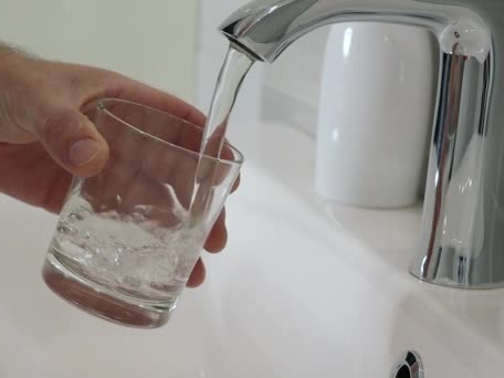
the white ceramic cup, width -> approx. 6.6cm
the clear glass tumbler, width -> approx. 6.5cm
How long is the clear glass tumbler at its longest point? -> approx. 9.6cm
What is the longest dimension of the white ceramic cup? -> approx. 10.6cm
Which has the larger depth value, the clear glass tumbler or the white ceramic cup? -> the white ceramic cup
